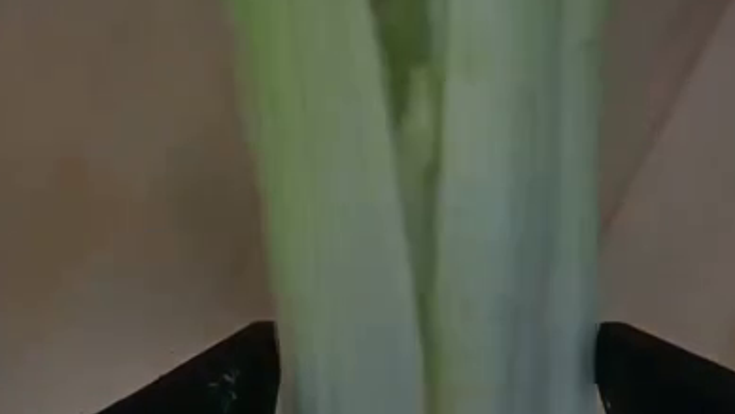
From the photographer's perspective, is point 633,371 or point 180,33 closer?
point 633,371

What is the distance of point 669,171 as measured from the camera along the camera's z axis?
0.141 meters

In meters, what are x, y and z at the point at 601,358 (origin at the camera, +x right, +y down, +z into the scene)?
(0.040, 0.026, 0.101)

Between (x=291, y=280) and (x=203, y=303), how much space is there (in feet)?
0.079

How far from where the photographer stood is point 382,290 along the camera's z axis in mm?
104

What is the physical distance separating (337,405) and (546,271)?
1.77 inches

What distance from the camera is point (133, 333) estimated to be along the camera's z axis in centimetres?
11.8

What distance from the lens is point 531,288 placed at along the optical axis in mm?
109

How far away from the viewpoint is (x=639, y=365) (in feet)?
0.287

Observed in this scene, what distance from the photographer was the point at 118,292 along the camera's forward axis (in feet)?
0.381

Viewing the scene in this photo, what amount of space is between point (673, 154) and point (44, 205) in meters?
0.132

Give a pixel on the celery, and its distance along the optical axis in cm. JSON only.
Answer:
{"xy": [424, 241], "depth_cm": 10.4}

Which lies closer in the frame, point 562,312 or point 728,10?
point 562,312

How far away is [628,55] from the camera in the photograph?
133mm

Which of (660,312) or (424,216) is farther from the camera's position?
(660,312)

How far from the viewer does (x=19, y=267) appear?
0.111 metres

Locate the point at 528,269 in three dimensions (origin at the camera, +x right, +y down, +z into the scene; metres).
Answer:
(0.029, 0.011, 0.109)

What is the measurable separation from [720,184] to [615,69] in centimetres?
4.2
